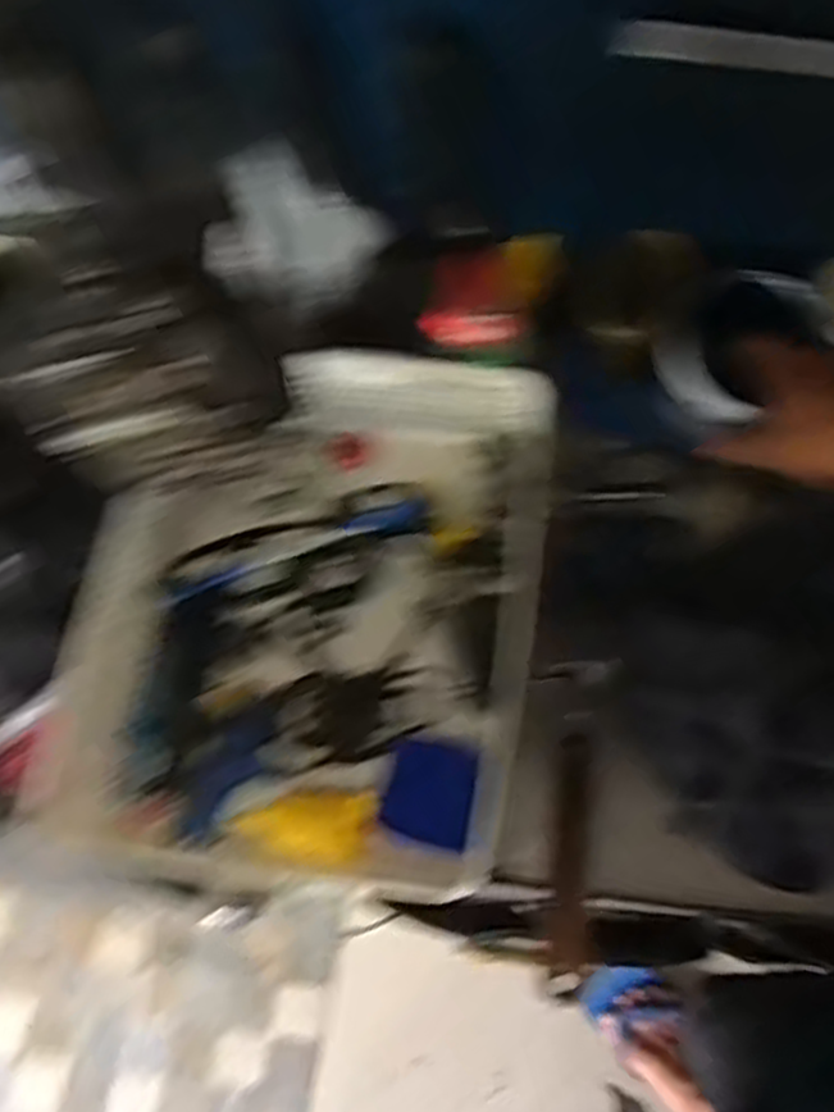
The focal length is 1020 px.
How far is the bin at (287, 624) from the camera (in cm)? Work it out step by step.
Opposite edges: (287, 356), (287, 881)
Actual span ≈ 33.2 cm
Apparent span = 881 − 356 = 525 px
Distance from the camera = focal length × actual span / apparent span = 1020 × 33.2 / 525 = 64.5 cm
